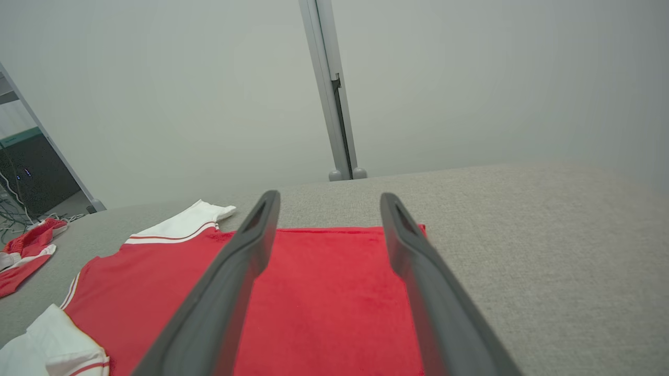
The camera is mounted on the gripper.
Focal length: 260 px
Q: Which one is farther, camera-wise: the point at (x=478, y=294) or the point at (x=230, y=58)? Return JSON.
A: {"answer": "point at (x=230, y=58)"}
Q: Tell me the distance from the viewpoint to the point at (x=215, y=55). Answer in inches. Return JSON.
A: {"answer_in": 24.5}
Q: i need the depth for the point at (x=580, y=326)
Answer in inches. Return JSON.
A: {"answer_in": 6.9}
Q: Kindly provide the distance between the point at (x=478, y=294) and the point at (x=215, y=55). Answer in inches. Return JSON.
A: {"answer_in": 28.1}
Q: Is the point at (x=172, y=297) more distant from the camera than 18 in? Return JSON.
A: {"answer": false}
